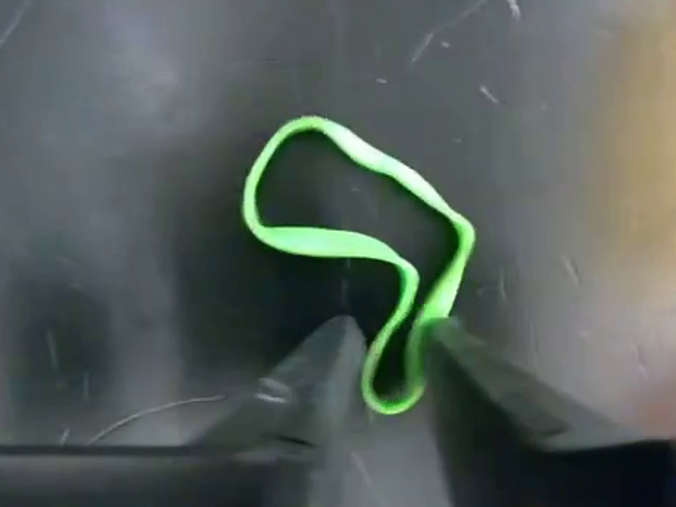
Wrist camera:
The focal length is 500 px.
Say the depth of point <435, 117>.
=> 10.8 centimeters.
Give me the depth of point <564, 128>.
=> 11.4 centimeters.
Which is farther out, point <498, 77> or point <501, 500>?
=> Point <498, 77>.
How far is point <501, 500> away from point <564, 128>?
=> 8.3 centimeters.
